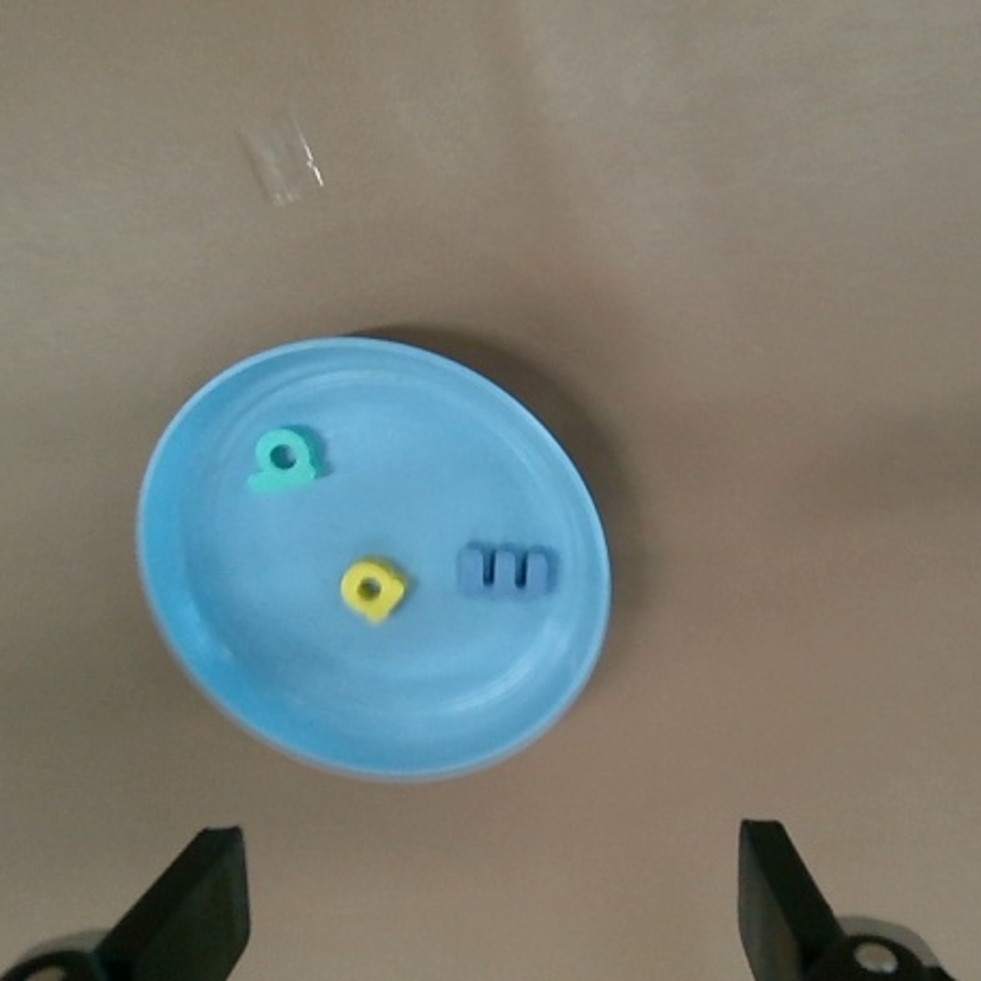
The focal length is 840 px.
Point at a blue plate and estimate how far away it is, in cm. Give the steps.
Location: (331, 456)
Opposite edges: (157, 450), (591, 667)
Apparent size = sqrt((591 - 157)**2 + (667 - 450)**2) = 485 px
True size ~ 19.7 cm
Distance from the camera = focal length * true size / apparent size = 840 * 19.7 / 485 = 34.1 cm
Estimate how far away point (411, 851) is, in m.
0.43
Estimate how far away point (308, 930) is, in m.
0.46
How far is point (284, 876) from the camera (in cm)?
44.3
